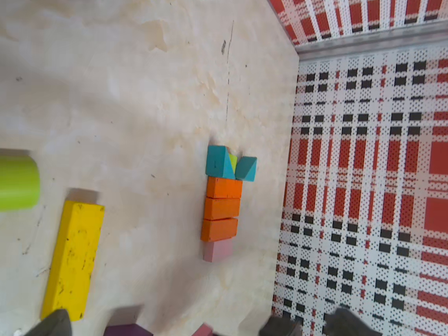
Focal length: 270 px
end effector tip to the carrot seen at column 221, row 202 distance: 12 inches
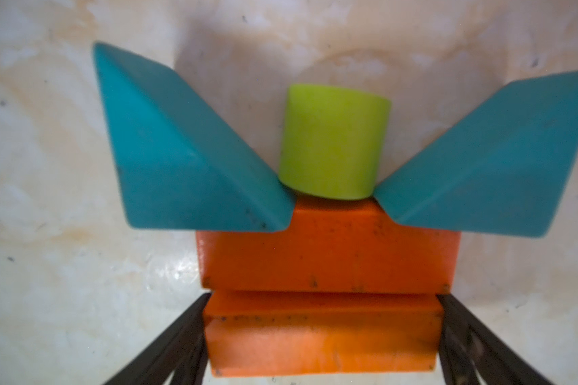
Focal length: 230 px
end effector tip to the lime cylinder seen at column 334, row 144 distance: 3 inches
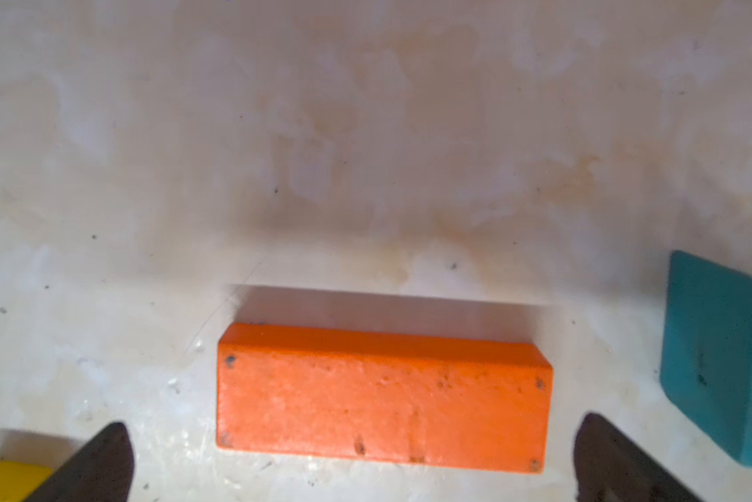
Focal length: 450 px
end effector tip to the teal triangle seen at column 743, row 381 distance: 4 inches
